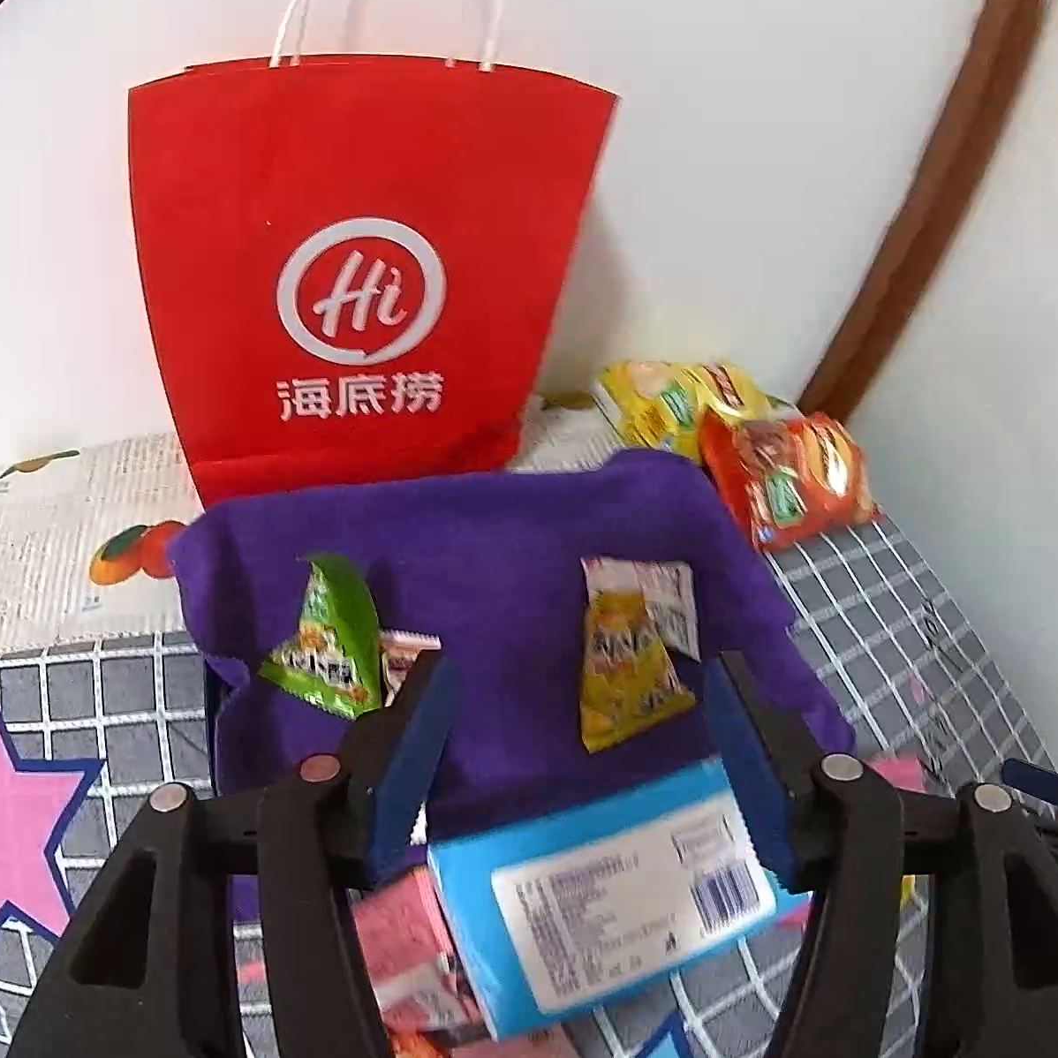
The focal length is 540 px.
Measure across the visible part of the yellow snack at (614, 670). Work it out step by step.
Physical size ≈ 7.3 cm
Edges: (587, 612), (643, 730)
Size in pixels = √((643 - 587)² + (730 - 612)²) = 131 px
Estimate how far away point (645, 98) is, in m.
0.30
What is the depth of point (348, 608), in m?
0.24
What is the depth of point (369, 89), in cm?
15.5
